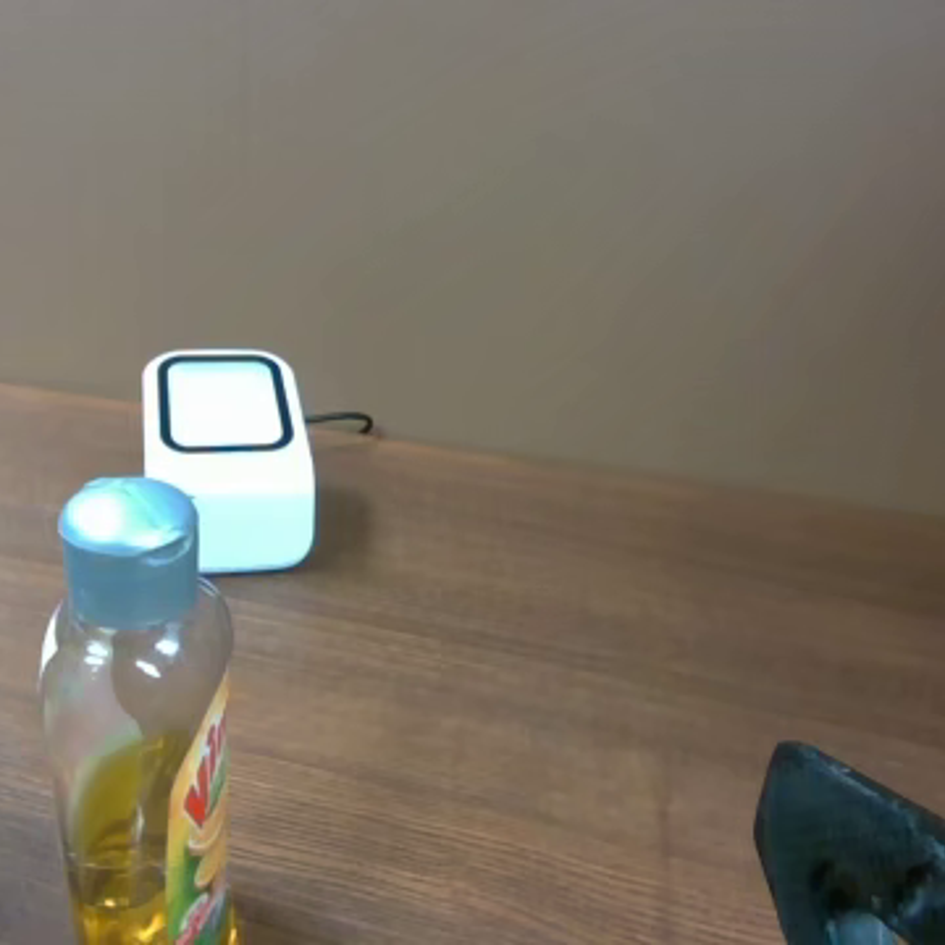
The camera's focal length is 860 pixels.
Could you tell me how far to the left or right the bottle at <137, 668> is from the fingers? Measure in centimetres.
left: 4.9
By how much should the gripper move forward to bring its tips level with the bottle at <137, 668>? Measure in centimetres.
8.6
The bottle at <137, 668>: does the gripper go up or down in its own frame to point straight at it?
down
